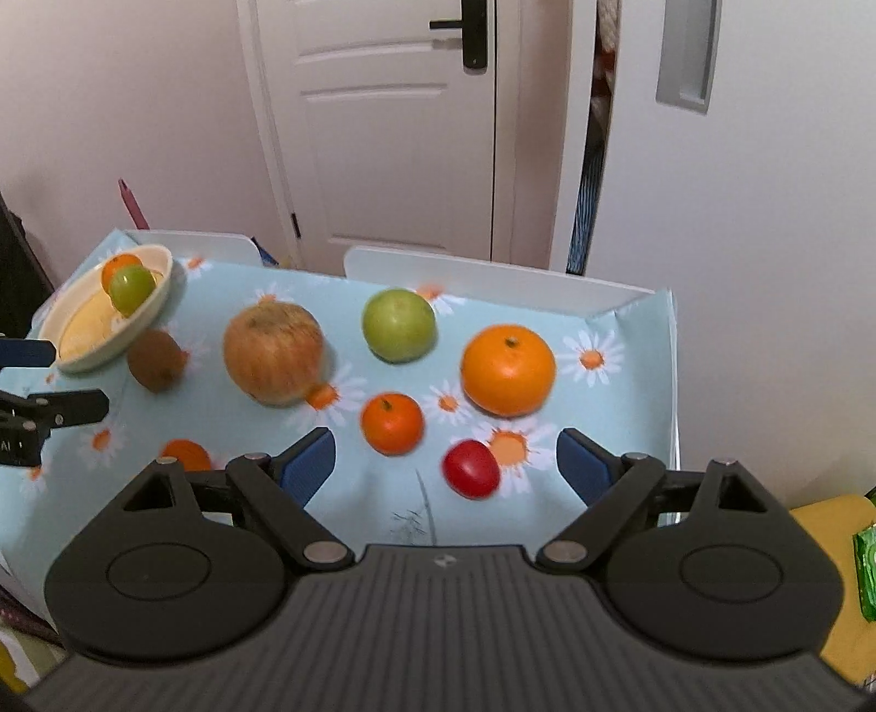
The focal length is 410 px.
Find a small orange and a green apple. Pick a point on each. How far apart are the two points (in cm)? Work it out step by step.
Small orange: pixel (390, 421), depth ≈ 23.2 cm
Green apple: pixel (399, 329), depth ≈ 27.3 cm
Difference across the image ≈ 5.4 cm
Depth difference = 27.3 − 23.2 = 4.1 cm
Total distance = √(difference across the image² + depth difference²) = √(5.4² + 4.1²) = 6.8 cm
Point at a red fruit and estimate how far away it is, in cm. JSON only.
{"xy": [470, 468], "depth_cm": 21.3}
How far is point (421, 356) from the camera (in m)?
0.30
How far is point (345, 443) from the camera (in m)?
0.25
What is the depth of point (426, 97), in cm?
100.3
